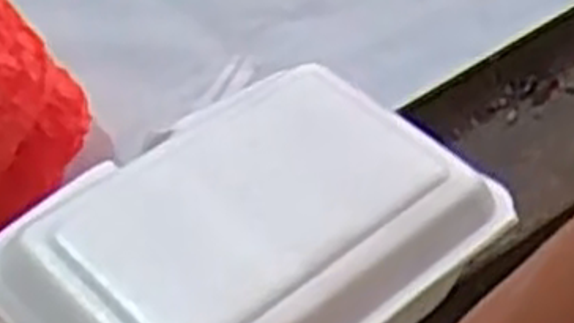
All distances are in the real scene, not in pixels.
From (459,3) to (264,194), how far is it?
0.941 ft

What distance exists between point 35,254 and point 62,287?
0.063ft

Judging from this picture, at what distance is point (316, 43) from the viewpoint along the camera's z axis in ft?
2.176

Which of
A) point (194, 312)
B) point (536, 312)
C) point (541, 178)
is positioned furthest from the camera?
point (541, 178)

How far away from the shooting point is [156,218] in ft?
1.458

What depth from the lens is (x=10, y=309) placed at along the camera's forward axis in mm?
434

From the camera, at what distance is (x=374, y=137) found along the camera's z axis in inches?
18.99

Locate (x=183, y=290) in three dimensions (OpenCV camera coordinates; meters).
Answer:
(-0.036, 0.045, 0.420)

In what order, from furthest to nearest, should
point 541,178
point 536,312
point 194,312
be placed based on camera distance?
point 541,178, point 194,312, point 536,312

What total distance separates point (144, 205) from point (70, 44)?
0.700ft

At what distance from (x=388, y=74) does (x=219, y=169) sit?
0.691 ft

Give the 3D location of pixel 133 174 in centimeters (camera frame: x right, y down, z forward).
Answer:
(-6.0, 0.5, 46.5)

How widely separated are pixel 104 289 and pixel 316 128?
0.371 feet

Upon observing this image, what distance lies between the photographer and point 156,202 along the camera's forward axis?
0.449 metres

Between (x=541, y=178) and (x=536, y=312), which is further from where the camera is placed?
(x=541, y=178)

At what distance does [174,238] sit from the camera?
17.12 inches

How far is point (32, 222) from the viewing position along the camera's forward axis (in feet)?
1.484

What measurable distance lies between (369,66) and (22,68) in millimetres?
211

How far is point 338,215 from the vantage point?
44.9cm

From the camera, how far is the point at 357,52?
0.655m

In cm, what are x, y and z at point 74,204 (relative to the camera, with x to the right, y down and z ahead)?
(-8.0, 1.6, 44.9)

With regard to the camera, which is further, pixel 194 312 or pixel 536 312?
pixel 194 312

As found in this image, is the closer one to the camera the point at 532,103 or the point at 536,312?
the point at 536,312
